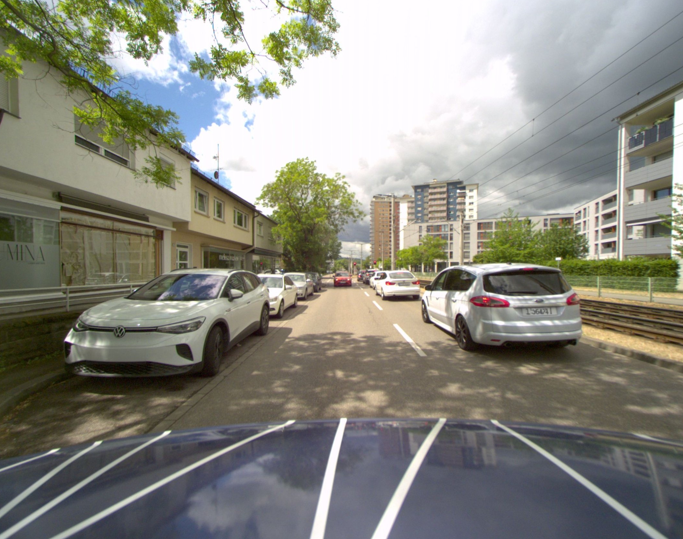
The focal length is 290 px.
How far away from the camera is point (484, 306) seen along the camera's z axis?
4.76 meters

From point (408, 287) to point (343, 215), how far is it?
55.3 feet

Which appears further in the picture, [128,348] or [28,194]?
[28,194]

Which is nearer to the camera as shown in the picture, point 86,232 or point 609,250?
point 86,232

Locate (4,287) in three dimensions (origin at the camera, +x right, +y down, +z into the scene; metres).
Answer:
(-8.12, 0.44, 7.12)

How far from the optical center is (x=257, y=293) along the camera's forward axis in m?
7.04

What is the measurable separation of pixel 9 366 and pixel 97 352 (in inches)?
70.0

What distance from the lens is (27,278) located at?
26.1 feet

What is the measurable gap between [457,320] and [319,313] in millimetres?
6858

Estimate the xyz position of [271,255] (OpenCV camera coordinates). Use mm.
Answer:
(-8018, -1545, 33462)

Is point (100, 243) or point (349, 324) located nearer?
point (349, 324)

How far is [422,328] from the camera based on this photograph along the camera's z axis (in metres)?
8.40

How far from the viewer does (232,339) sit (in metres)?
5.15

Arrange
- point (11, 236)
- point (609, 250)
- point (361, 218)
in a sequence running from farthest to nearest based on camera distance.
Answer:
point (609, 250)
point (361, 218)
point (11, 236)

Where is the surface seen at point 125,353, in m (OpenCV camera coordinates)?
(-2.65, 1.04, 3.62)

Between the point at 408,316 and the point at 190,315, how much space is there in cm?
774

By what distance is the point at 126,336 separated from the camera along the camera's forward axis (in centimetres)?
371

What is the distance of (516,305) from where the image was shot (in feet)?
15.3

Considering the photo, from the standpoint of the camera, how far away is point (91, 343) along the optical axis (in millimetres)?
3645

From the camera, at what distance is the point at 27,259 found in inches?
318

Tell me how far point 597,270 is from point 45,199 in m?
30.0

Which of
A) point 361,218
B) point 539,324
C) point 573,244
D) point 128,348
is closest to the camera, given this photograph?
point 128,348

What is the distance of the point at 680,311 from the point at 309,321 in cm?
1415
